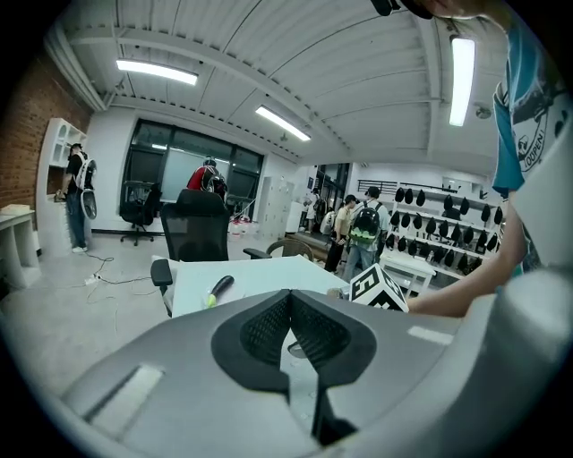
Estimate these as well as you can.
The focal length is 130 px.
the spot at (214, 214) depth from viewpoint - 0.9 m
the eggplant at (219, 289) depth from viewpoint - 0.4 m
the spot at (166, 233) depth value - 0.7 m
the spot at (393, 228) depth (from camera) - 2.1 m
